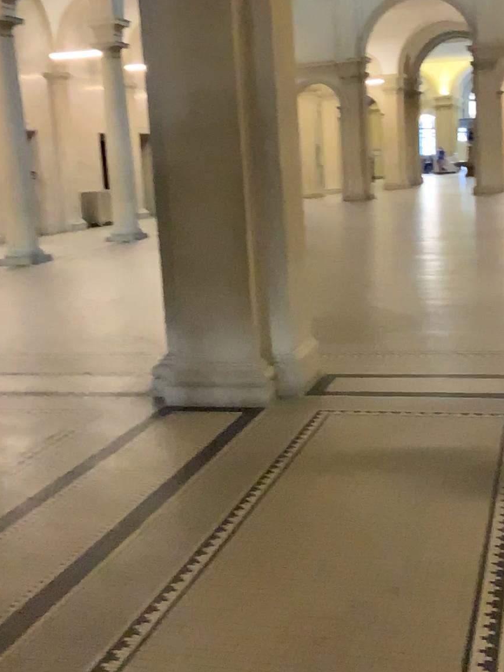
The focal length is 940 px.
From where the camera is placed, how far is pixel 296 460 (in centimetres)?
480

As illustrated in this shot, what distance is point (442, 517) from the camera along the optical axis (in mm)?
3895

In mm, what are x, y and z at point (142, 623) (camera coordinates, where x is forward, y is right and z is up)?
(3208, -370, -968)

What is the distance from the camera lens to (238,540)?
386 cm

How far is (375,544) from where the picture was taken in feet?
12.1

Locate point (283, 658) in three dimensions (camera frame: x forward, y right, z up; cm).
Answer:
(292, 10, -99)

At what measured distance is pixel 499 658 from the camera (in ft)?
9.24

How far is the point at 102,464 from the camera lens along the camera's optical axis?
5.00m

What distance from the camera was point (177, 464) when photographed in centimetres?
492

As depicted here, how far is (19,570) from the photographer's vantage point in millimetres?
3698

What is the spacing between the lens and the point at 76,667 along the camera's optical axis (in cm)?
296
